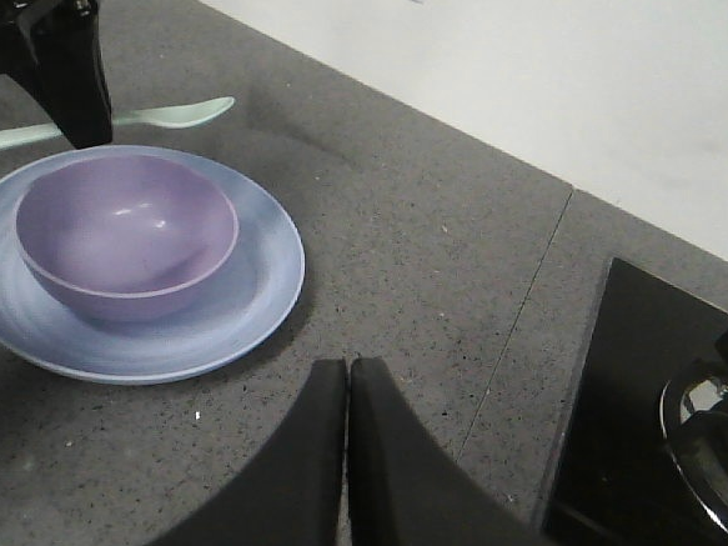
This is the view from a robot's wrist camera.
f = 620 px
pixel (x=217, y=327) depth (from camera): 16.0 inches
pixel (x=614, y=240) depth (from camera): 24.8 inches
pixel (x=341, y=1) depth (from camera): 27.2 inches
